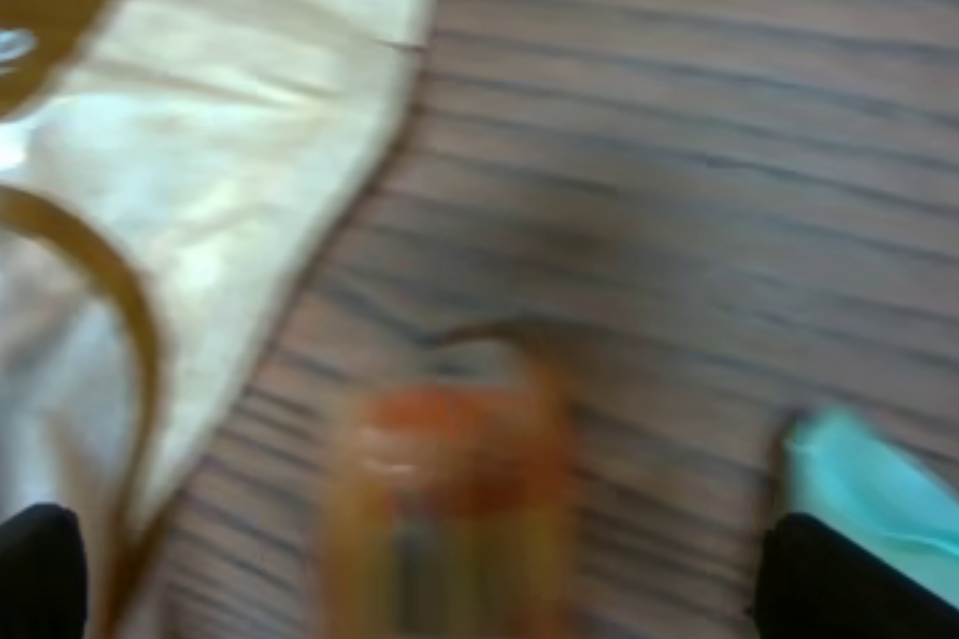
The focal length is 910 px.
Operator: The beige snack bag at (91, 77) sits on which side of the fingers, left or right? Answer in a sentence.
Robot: I'm going with left.
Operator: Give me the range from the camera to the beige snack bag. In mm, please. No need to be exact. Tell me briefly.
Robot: About 124 mm.
